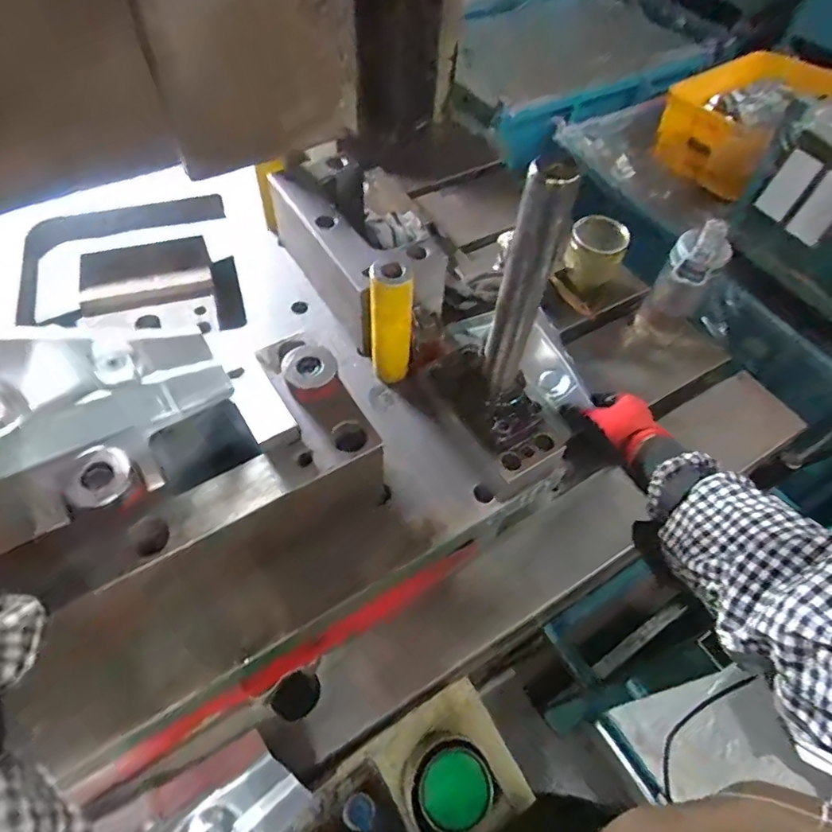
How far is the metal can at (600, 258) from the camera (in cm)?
84.0
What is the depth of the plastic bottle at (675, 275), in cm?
78.9
